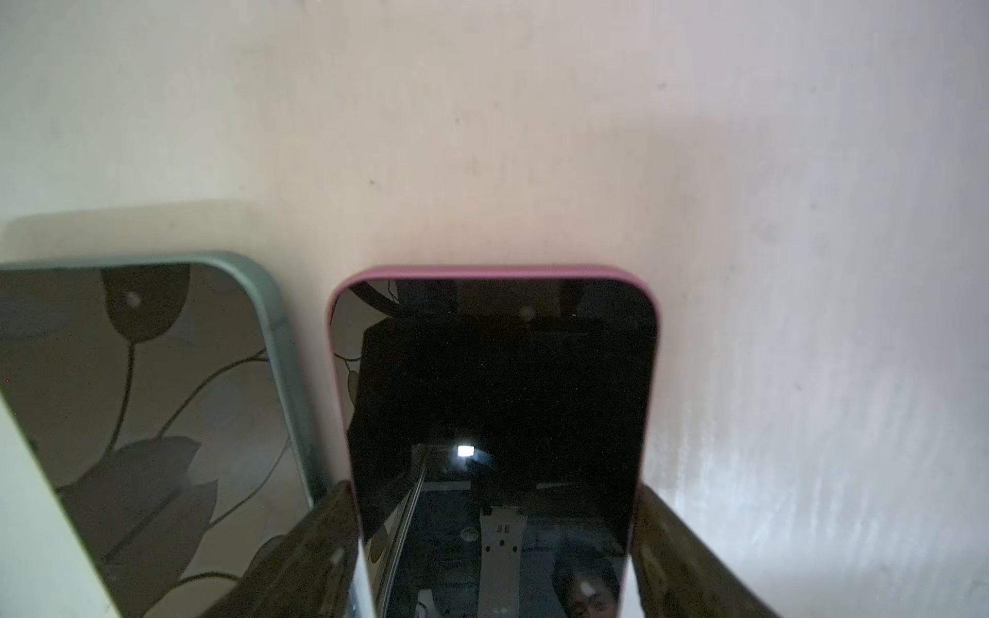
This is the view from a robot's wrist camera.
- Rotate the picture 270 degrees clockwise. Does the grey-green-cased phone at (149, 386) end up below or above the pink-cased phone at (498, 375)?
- Below
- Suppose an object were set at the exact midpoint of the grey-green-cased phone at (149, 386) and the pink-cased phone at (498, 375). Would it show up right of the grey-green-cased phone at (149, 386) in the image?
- Yes
